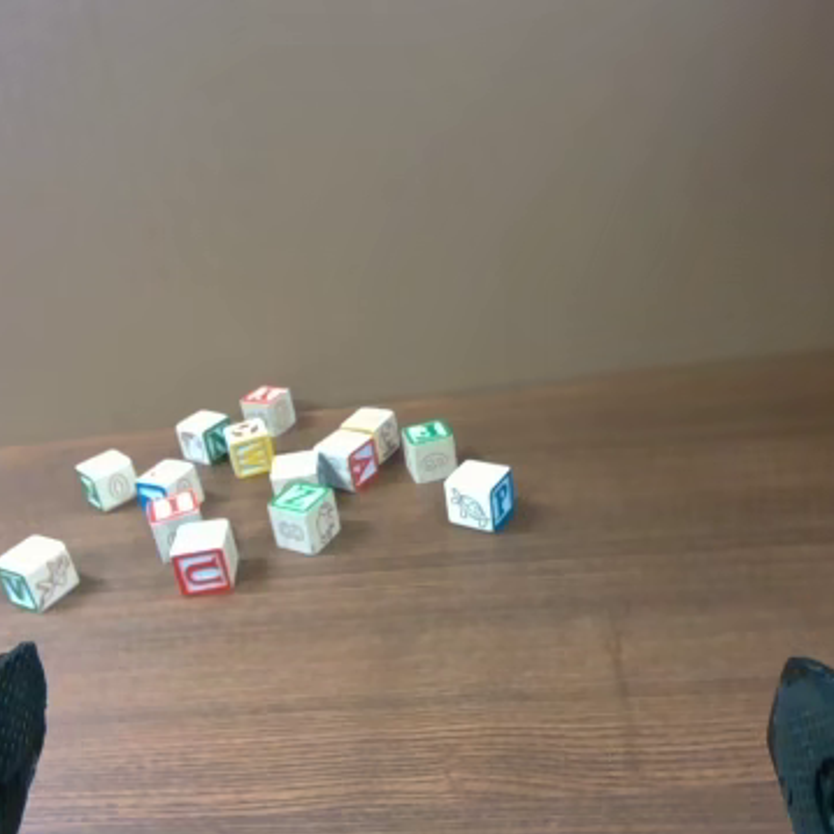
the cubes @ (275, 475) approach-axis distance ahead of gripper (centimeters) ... 35.9
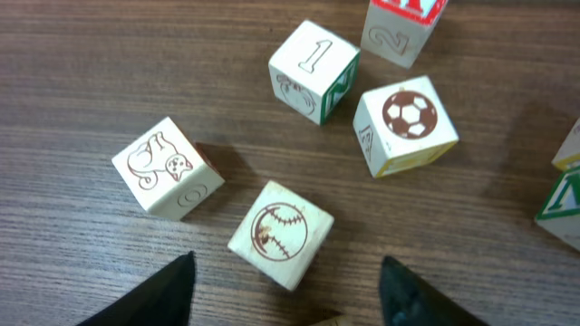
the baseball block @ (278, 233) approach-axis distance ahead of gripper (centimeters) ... 1.7
